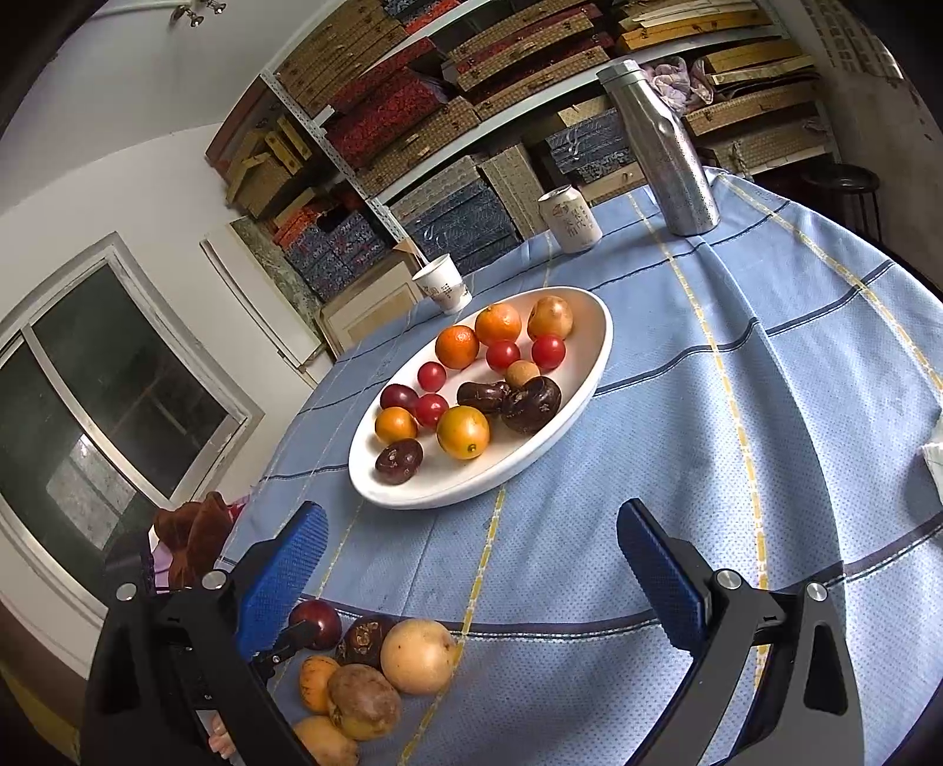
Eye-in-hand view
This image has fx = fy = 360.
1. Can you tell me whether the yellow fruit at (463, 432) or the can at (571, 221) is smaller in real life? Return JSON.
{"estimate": "yellow fruit"}
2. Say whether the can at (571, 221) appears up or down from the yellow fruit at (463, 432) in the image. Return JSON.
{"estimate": "up"}
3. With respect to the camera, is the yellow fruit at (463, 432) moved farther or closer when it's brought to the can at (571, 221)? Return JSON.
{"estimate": "farther"}
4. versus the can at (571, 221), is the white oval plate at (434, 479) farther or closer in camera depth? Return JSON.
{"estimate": "closer"}
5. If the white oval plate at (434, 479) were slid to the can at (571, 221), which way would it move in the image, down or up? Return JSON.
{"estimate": "up"}
